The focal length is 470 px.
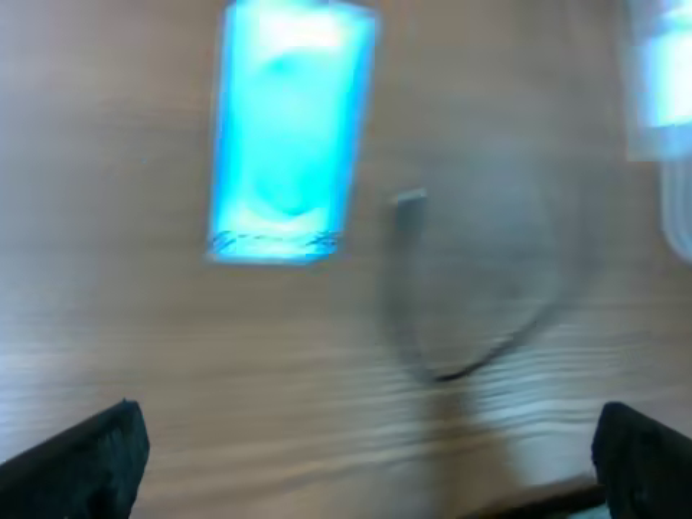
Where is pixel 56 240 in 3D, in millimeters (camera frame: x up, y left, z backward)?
(10, 155, -260)

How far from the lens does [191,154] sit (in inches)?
10.63

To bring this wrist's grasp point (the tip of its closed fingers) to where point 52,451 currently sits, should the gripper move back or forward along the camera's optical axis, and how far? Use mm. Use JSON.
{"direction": "back", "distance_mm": 22}

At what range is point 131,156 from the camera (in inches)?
10.26

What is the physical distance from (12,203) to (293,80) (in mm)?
160

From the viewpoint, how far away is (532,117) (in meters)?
0.341

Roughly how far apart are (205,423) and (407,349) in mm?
153

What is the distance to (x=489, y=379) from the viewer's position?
1.312 feet

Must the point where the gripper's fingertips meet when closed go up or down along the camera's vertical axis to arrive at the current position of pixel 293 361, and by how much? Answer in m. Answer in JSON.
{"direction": "down", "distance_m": 0.037}

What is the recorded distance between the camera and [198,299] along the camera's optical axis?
0.294 m

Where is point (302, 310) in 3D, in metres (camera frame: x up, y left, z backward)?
(-0.035, 0.029, -0.320)

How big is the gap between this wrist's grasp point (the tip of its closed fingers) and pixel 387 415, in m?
0.292

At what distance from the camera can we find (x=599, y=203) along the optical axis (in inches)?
15.27

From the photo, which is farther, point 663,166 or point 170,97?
point 663,166

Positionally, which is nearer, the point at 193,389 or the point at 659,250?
the point at 193,389

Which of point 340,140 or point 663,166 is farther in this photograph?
point 663,166

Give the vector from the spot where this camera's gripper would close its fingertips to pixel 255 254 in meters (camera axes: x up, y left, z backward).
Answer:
(0.037, 0.061, -0.204)

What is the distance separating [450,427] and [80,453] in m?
0.367

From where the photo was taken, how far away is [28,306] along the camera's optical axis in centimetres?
26.4

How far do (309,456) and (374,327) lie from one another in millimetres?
111

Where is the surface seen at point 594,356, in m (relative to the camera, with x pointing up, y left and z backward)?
(-0.095, -0.243, -0.441)

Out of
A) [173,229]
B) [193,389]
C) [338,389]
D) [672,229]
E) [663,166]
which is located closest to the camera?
[173,229]

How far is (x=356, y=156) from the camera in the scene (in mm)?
303

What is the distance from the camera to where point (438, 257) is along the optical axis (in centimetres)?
34.6

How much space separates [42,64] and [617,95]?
0.392 m

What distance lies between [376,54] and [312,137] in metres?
0.067

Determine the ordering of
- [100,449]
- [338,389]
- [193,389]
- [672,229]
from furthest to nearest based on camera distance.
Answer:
[672,229], [338,389], [193,389], [100,449]
